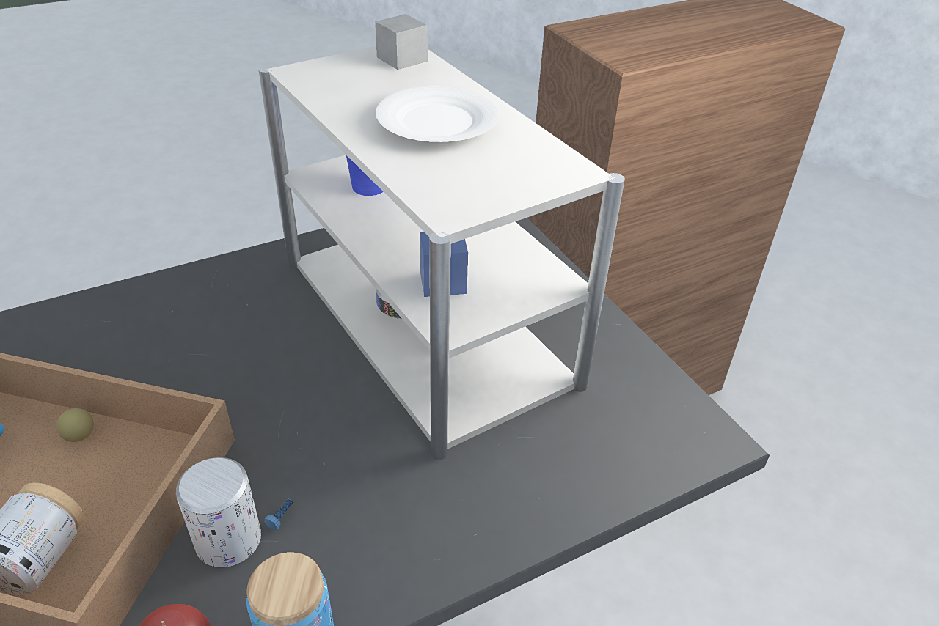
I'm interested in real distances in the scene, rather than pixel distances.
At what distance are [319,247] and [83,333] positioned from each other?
0.39 meters

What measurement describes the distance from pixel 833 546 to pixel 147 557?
1.62 meters

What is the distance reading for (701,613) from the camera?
1732 mm

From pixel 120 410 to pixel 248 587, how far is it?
0.39 meters

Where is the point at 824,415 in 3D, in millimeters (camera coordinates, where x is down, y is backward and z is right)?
(287, -2195, 996)

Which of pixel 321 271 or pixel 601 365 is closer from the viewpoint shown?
pixel 601 365

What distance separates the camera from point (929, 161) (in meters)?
3.02

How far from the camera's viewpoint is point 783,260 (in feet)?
9.01

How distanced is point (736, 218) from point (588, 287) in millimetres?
935

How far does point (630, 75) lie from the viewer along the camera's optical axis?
1375mm

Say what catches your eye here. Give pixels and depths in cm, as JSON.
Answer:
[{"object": "plate", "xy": [437, 113], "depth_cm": 98.9}, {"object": "block", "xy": [401, 41], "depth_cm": 107.5}]

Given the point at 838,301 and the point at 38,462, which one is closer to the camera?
the point at 38,462

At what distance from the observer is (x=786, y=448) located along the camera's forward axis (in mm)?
2100

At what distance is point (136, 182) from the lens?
118.76 inches

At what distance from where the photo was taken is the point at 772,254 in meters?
2.77

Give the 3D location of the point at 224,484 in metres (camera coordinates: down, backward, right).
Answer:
(0.182, -0.834, -0.261)

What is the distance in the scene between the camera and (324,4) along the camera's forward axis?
437.4 cm

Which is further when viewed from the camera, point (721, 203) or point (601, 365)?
point (721, 203)
